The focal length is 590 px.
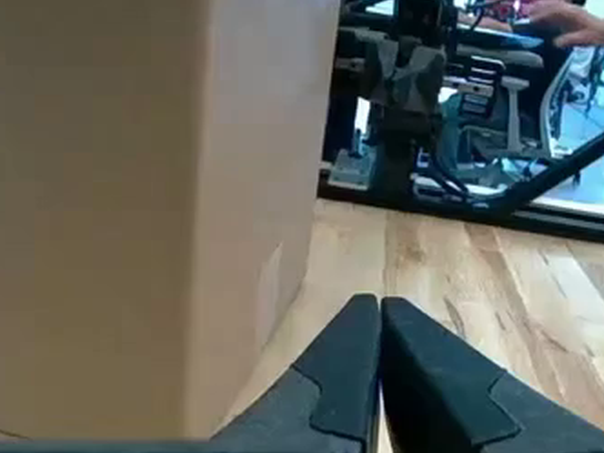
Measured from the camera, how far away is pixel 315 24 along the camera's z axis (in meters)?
0.36

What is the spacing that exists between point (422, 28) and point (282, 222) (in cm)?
31.8

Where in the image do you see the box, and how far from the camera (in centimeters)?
(19, 146), 23.0 centimeters

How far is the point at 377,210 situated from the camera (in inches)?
29.57

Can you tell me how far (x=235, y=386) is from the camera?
0.37 meters

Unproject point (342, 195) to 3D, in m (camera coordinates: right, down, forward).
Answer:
(0.054, -0.040, 0.755)

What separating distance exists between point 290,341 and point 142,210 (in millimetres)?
236

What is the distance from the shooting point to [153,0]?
19.9 centimetres

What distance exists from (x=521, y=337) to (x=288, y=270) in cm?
20.9

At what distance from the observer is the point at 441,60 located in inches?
23.19

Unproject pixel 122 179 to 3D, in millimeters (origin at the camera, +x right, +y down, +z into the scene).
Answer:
(-68, -18, 228)

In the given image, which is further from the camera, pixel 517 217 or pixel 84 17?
pixel 517 217

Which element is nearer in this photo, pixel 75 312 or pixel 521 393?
pixel 521 393

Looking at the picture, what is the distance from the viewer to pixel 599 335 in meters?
0.51

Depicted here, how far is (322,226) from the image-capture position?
67.2 centimetres

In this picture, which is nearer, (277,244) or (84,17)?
(84,17)

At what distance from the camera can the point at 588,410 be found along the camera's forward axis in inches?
15.95
